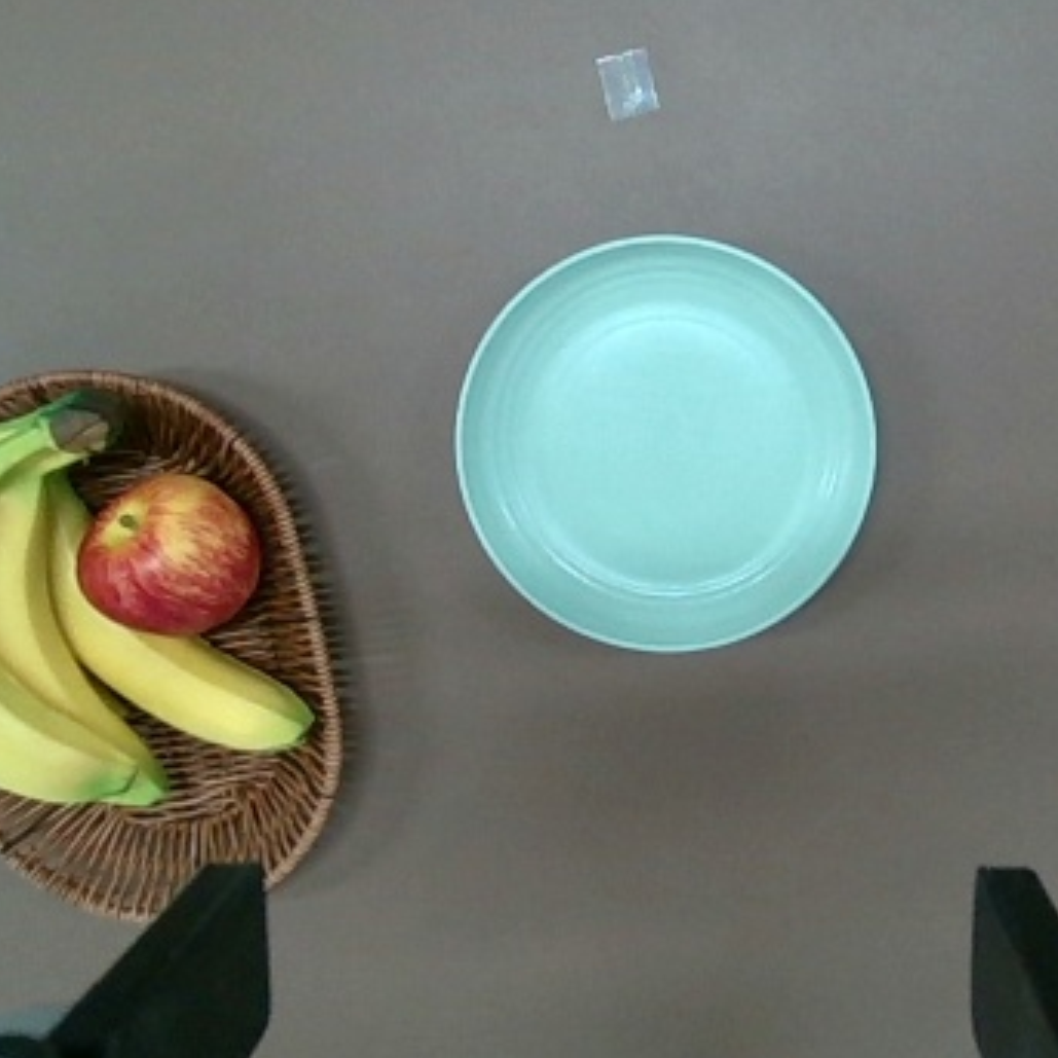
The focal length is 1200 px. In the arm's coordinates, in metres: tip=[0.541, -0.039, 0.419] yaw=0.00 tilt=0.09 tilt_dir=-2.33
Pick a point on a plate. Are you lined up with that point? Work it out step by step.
Plate: at (667, 417)
Spot straight below the gripper: (732, 435)
Error right in the picture ≈ -0.031 m
Error up in the picture ≈ 0.008 m
Picture right, in the arm's axes = (cos(yaw), sin(yaw)) = (cos(0.00), sin(0.00)) = (1.000, 0.000)
Picture up, in the arm's axes = (-sin(yaw), cos(yaw)) = (0.000, 1.000)
Move = error right * picture right + error up * picture up = -0.031 * (1.000, 0.000) + 0.008 * (0.000, 1.000) = (-0.031, 0.008) m
Target = tip + move = (0.541, -0.039) + (-0.031, 0.008) = (0.510, -0.031) m
Distance to move = sqrt((-0.031)^2 + 0.008^2) = 0.032 m
Lined up (within 0.02 m)? 0.032 >= 0.02, so no
